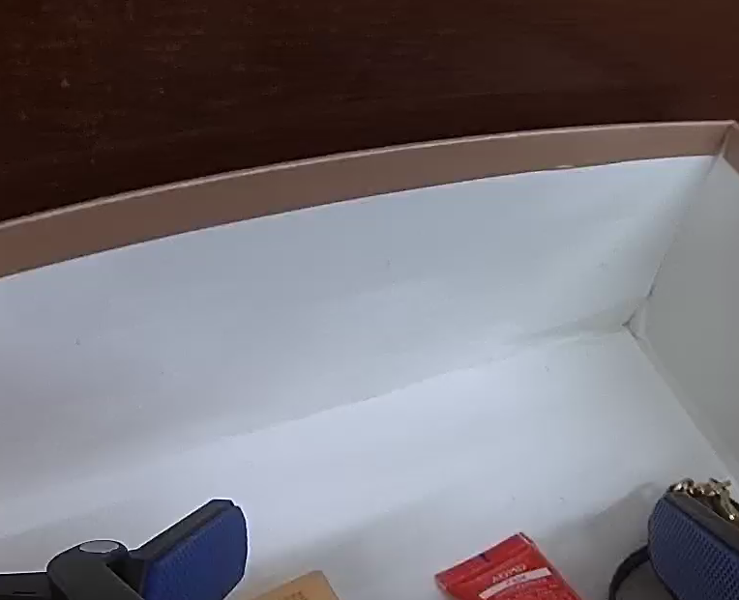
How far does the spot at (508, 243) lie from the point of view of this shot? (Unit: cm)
roughly 24.0 cm

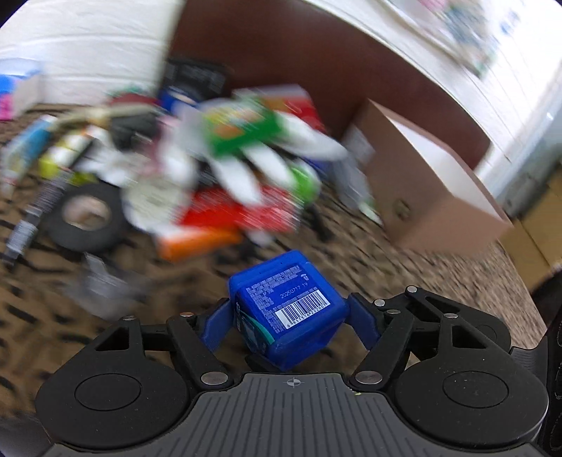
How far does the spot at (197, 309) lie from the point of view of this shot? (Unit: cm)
roughly 18.1 cm

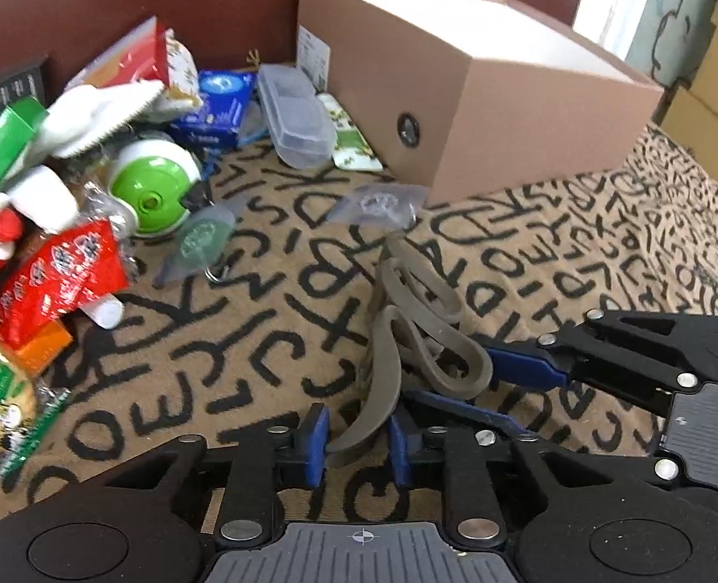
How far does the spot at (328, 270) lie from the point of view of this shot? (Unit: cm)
roughly 22.5 cm

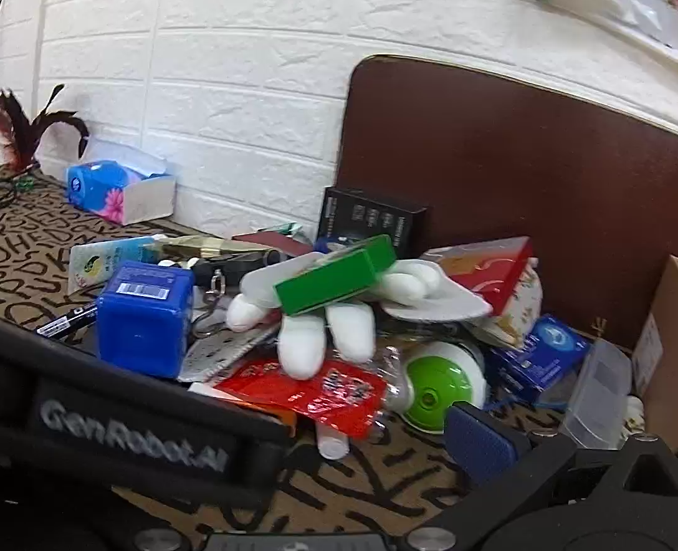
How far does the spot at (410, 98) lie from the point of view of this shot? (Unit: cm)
roughly 46.4 cm

